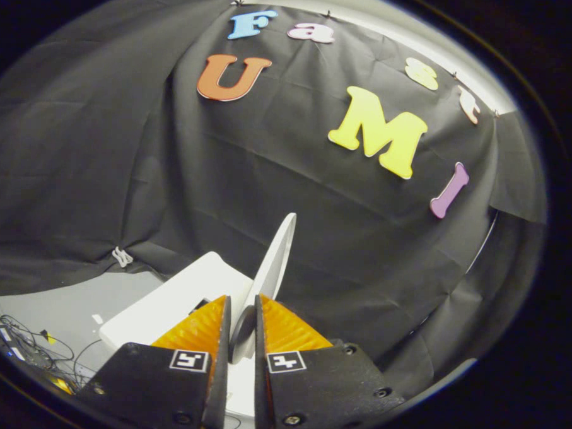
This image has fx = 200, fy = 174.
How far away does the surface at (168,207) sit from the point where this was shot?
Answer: 107.2 cm.
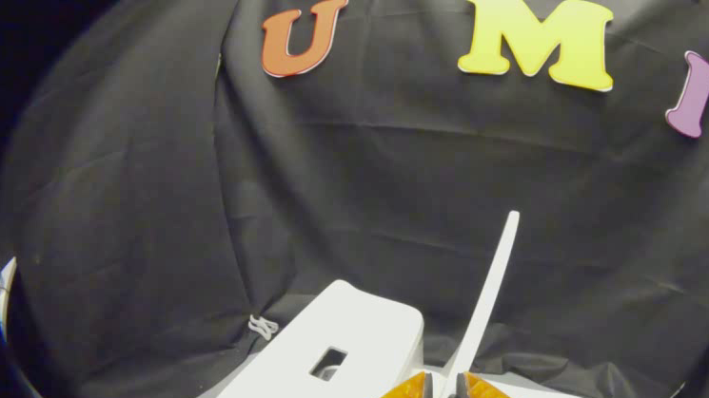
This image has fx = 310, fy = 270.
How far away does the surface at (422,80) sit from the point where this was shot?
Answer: 82.7 cm.
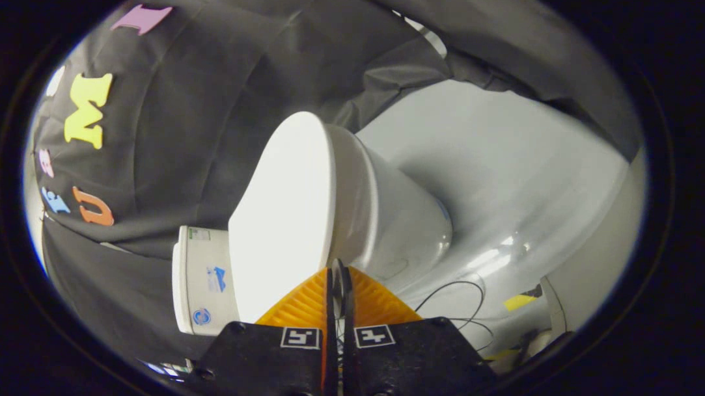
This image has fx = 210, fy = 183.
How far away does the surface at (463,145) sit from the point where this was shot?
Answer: 54.7 cm.
